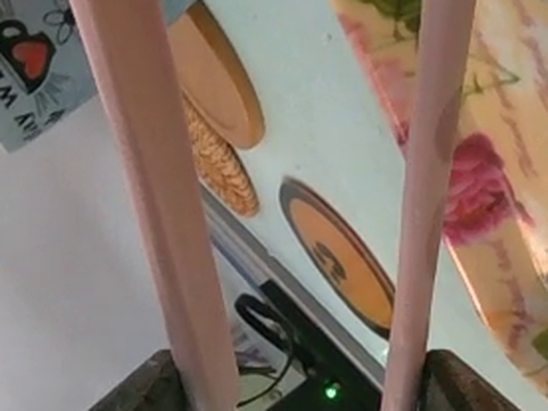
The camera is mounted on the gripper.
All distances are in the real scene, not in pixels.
As the crow flies, the spot at (90, 130) to the spot at (364, 157) is 0.460 m.
Of the spot at (22, 128) and the spot at (318, 292), the one in front from the camera's view is the spot at (22, 128).
The camera is separated from the spot at (201, 122) by 0.420 m.
Of the two, the spot at (90, 130) and the spot at (501, 52), the farther is the spot at (90, 130).
The camera depth at the spot at (78, 118) is 0.682 m.
The camera depth at the spot at (364, 157) is 0.269 m.
